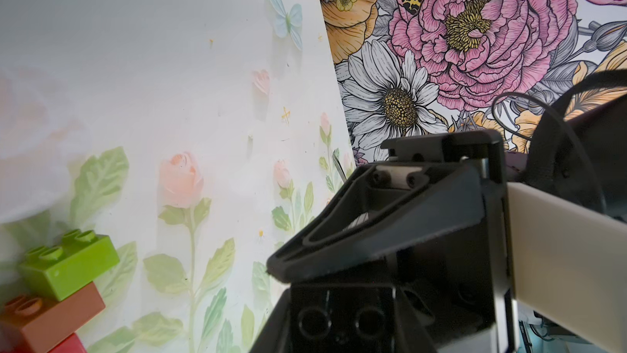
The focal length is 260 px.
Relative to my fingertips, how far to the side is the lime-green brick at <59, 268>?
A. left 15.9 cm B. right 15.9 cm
A.

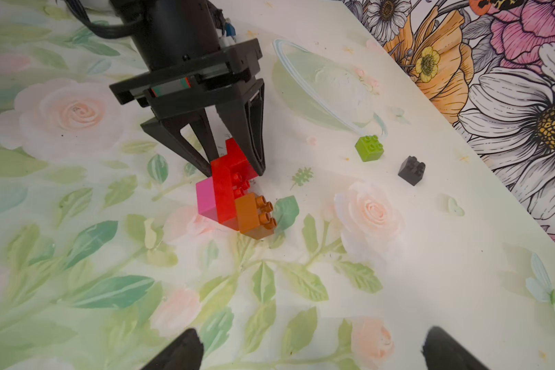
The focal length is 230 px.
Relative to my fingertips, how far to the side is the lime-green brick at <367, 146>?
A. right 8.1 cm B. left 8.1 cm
A.

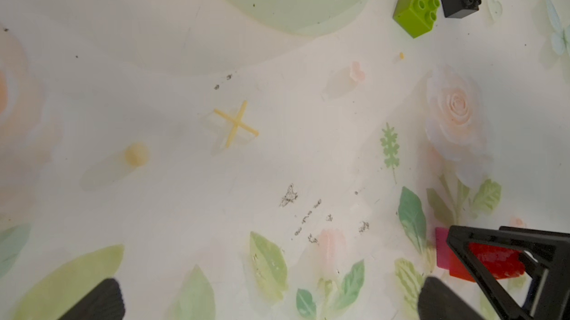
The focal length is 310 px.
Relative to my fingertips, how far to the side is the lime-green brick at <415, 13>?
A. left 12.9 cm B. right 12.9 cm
B.

